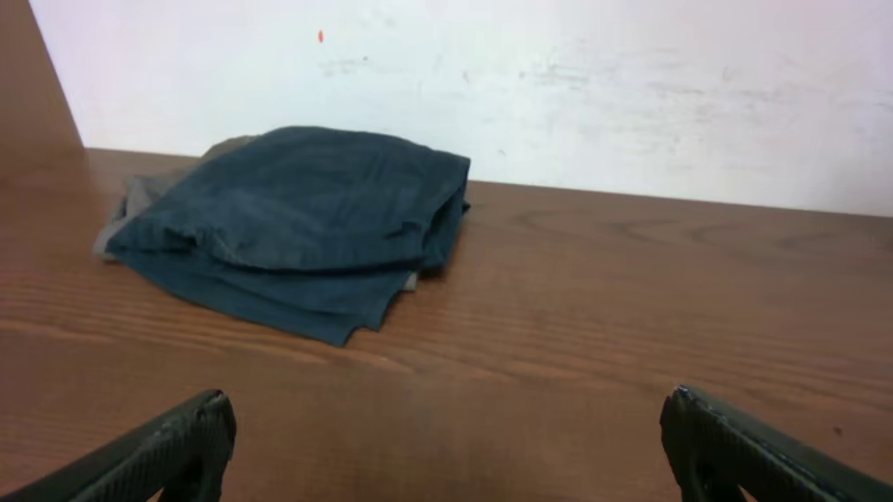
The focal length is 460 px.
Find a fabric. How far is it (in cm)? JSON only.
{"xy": [289, 236], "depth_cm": 38.4}
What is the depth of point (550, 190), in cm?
60.3
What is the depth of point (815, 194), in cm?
59.0
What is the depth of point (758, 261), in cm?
48.3
